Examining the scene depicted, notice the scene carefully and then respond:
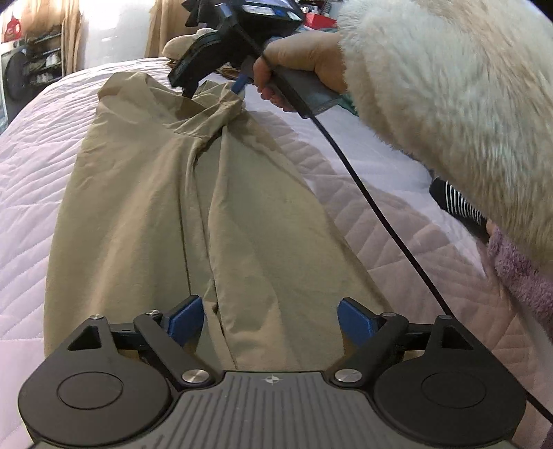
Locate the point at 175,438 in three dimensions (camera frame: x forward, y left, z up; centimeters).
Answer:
(3.9, 2.0, -4.0)

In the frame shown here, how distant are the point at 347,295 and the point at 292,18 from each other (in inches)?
11.15

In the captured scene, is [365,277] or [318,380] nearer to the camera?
[318,380]

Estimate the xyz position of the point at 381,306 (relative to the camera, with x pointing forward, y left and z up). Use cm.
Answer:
(17.9, -7.9, -4.9)

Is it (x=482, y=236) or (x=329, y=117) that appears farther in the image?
(x=329, y=117)

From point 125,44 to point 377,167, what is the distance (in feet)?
10.336

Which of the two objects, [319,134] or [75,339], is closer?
[75,339]

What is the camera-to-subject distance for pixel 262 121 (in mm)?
392

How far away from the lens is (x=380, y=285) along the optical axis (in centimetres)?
20.5

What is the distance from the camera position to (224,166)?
0.224 metres

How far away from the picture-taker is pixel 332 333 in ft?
0.510

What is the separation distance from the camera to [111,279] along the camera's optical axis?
0.440 ft

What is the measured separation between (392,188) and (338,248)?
0.191 metres

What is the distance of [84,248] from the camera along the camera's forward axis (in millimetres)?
147

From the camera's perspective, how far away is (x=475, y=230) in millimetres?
329

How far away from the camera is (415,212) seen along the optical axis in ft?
1.017

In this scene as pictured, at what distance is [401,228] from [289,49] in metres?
0.223

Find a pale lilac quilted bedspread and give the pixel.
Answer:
(31, 180)
